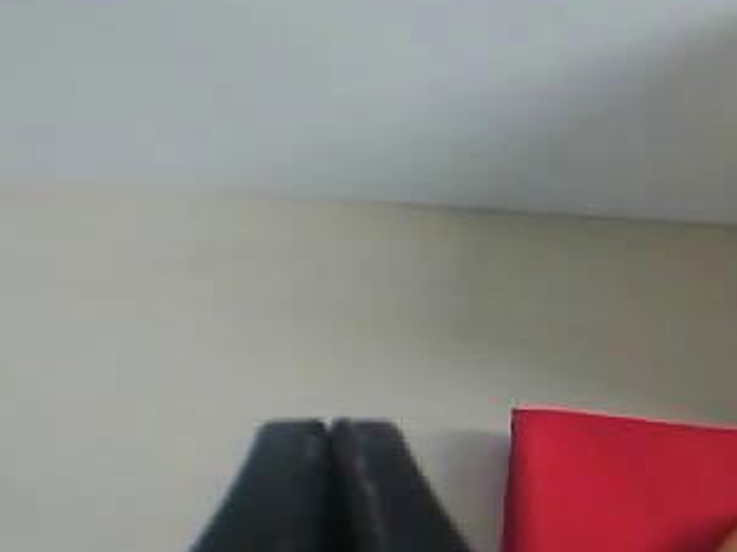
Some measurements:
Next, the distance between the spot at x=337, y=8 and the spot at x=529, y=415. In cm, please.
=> about 27.8 centimetres
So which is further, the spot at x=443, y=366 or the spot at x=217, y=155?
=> the spot at x=217, y=155
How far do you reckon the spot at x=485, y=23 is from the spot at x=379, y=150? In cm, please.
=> about 9.9 centimetres
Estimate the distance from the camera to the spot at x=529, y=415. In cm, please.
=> about 50.4 centimetres
